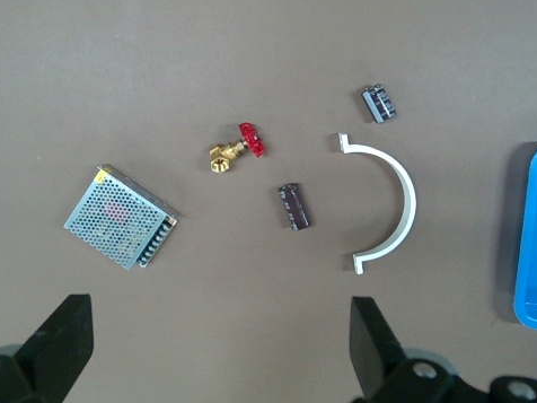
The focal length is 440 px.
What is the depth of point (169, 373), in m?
0.662
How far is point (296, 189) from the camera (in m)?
0.610
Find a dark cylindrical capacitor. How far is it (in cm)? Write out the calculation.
Position in the image: (291, 195)
Edge pixels: (287, 184), (302, 229)
Size in pixels = √((302 − 287)² + (229 − 184)²) = 47 px
Physical size ≈ 6.7 cm
Depth = focal length × physical size / size in pixels = 440 × 6.7 / 47 = 62.7 cm
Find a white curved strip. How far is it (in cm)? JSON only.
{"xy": [392, 243], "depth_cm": 60.5}
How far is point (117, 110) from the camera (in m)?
0.620
